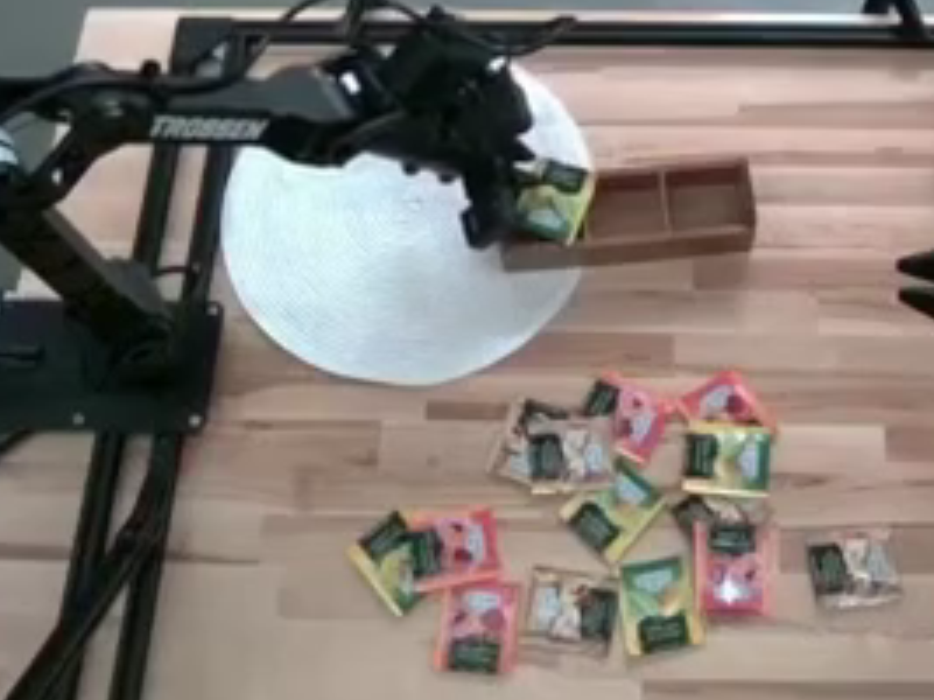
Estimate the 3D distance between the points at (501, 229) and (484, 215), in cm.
1.9
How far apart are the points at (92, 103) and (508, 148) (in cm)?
42.0
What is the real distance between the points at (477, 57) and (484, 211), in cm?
14.0
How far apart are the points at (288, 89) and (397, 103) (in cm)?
8.6
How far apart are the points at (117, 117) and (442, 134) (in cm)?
29.2
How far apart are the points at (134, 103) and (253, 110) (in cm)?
9.1
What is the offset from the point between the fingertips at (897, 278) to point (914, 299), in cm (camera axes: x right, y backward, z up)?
0.9, 2.0, -1.6
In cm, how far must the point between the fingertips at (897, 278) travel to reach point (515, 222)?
32.3
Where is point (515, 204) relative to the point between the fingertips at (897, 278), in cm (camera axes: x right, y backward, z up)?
-31.7, -5.2, 6.0
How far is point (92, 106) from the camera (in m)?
0.701
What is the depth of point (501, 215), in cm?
95.0
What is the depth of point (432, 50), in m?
0.874
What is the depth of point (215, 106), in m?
0.769
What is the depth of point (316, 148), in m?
0.850
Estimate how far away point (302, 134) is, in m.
0.832
